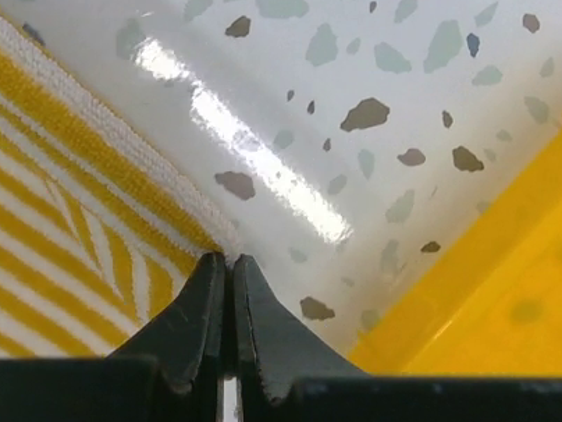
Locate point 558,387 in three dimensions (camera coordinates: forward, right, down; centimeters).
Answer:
(3.5, 1.7, 1.1)

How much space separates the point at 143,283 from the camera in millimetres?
248

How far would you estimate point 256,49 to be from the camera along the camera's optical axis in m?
0.253

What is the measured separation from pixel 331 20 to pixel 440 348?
0.154m

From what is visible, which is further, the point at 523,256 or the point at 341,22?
the point at 341,22

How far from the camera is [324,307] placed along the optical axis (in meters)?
0.285

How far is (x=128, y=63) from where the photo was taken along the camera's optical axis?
242 millimetres

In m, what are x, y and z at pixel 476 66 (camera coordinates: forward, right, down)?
(0.277, 0.096, -0.072)

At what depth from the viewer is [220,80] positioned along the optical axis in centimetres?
25.2

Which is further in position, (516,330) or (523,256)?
(516,330)

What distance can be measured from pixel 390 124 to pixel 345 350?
118 millimetres

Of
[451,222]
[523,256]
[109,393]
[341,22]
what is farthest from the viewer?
[451,222]

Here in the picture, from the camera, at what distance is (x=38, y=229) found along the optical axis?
236 millimetres

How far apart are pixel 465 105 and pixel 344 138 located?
2.53 inches

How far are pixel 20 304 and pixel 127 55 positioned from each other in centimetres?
12.4

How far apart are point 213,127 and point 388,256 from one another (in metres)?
0.111

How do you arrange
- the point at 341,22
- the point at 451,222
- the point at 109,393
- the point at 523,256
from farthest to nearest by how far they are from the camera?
the point at 451,222, the point at 341,22, the point at 523,256, the point at 109,393

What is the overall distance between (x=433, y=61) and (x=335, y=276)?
0.380ft

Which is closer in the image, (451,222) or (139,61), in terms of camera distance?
(139,61)

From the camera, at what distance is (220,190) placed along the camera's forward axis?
261 millimetres

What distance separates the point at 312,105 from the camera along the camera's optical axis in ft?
0.863

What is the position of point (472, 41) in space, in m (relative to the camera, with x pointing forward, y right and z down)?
(0.274, 0.093, -0.083)

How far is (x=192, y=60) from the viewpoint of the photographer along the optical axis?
0.247 meters
